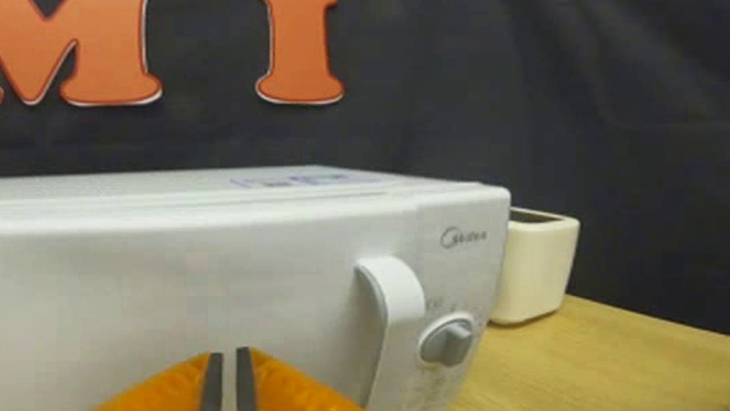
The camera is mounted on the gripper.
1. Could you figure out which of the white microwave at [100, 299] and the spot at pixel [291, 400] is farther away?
the white microwave at [100, 299]
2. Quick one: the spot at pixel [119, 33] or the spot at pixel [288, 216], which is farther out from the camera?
the spot at pixel [119, 33]
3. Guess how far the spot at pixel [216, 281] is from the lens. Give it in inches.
6.7 in
